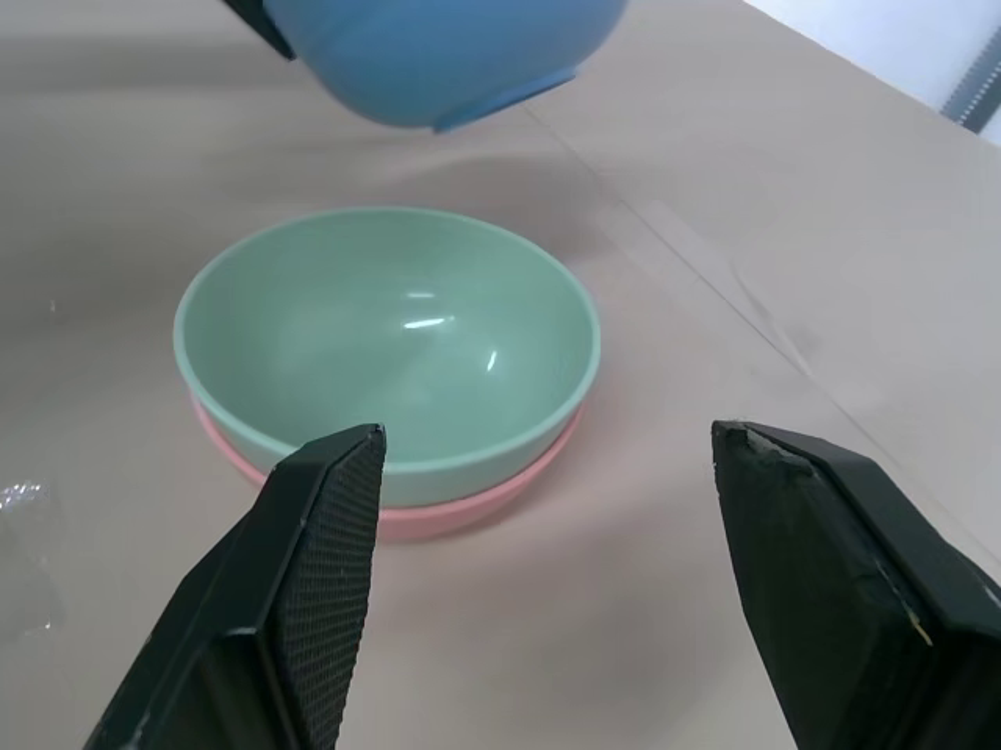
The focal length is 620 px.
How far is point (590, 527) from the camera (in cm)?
24.5
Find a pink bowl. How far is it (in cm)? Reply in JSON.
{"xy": [401, 524], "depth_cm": 19.9}
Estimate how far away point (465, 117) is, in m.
0.245
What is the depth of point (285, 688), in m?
0.060
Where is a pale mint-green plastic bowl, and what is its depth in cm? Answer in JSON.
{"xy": [429, 324], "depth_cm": 27.6}
